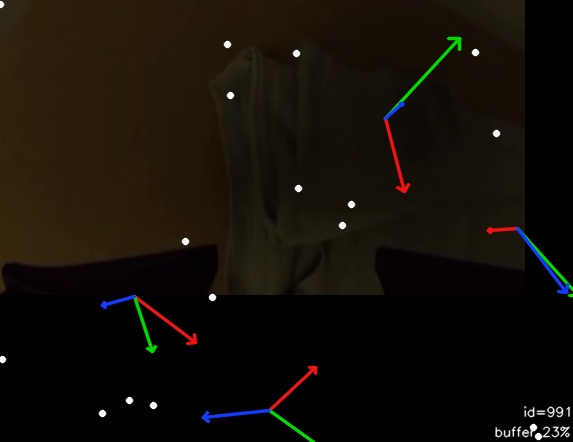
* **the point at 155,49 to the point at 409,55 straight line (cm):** 28.8
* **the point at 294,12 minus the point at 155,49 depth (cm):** 4.9
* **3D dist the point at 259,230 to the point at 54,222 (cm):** 16.3
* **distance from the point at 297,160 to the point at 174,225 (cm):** 10.1
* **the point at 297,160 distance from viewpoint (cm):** 21.2
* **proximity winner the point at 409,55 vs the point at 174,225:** point at 174,225
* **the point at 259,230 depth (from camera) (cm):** 19.0
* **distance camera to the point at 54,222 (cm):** 17.4
